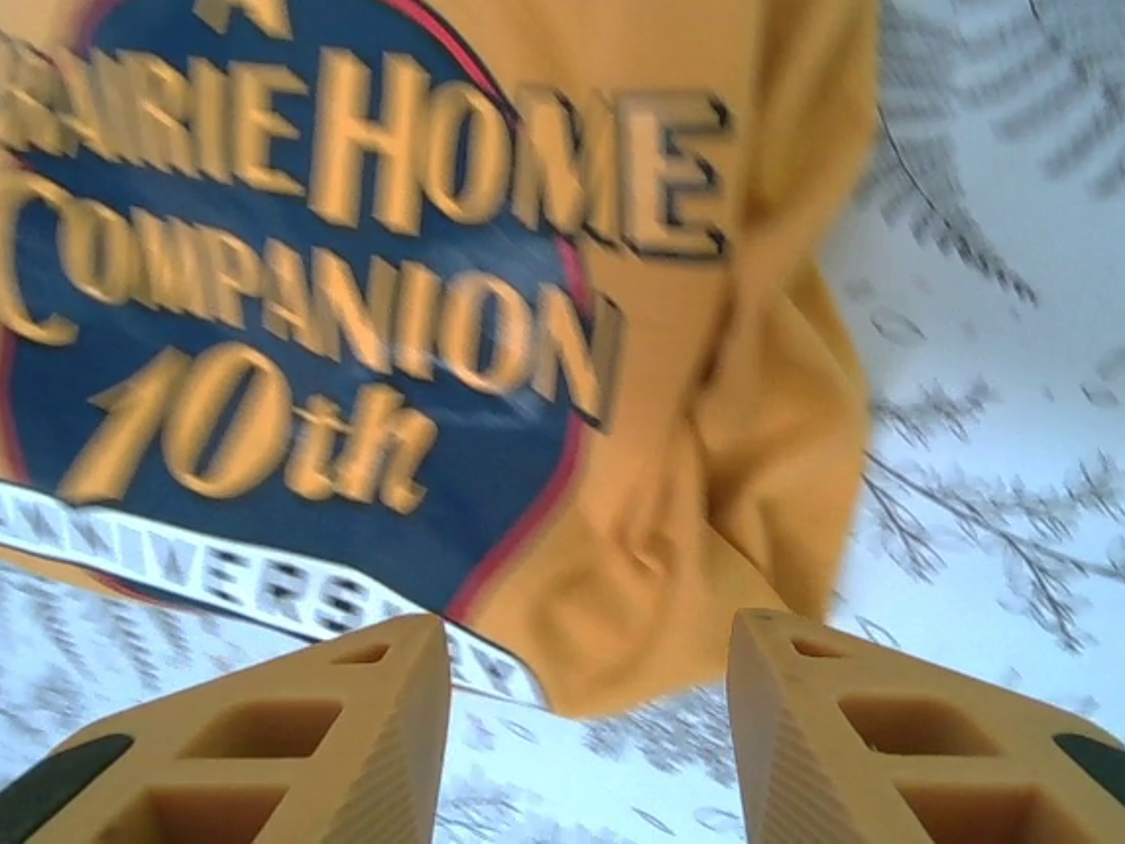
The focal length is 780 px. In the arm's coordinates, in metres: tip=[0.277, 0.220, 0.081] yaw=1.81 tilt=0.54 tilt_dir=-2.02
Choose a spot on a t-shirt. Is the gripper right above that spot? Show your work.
T-shirt: at (392, 225)
Spot straight below the gripper: (707, 526)
Gap right in the image ≈ -0.062 m
Gap up in the image ≈ 0.055 m
Image right, in the arm's axes = (cos(yaw), sin(yaw)) = (cos(1.81), sin(1.81)) = (-0.237, 0.972)
Image up, in the arm's axes = (-sin(yaw), cos(yaw)) = (-0.972, -0.237)
Move = gap right × image right + gap up × image up = -0.062 × (-0.237, 0.972) + 0.055 × (-0.972, -0.237) = (-0.039, -0.073) m
New position = tip + move = (0.277, 0.220) + (-0.039, -0.073) = (0.238, 0.147) m
Distance to move = √((-0.039)² + (-0.073)²) = 0.083 m
Lined up (within 0.02 m)? 0.083 ≥ 0.02, so no
